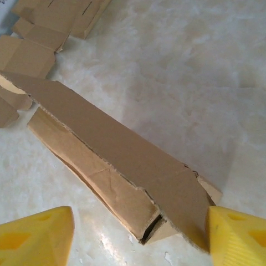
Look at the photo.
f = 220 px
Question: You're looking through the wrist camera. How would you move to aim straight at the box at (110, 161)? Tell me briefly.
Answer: Shift it 1.4 centimeters left and 1.3 centimeters up.

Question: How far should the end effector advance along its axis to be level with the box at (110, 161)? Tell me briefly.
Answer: Roughly 2.3 centimeters ahead of the tips.

